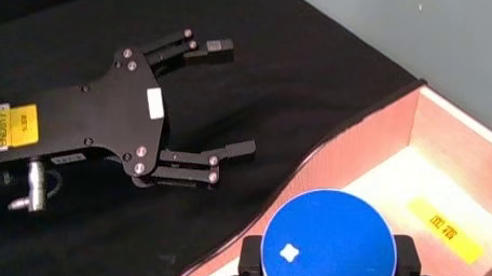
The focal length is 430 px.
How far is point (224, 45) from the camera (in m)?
0.287
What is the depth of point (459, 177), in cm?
26.5
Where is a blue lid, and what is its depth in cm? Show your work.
Pixel: (328, 252)
Endpoints: (261, 255), (395, 255)
Span in pixels = 395 - 261 = 134 px
True span ≈ 4.6 cm
Distance = focal length × true span / span in pixels = 430 × 4.6 / 134 = 14.8 cm
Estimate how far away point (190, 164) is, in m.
0.252
